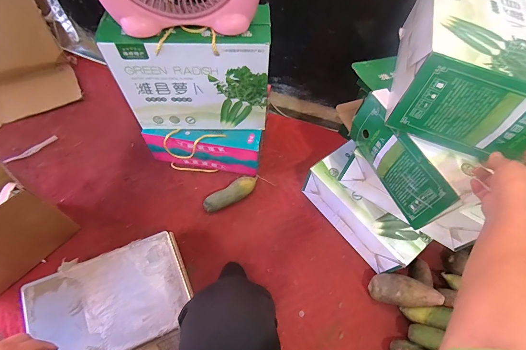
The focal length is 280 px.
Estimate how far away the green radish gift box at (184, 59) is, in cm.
71.3
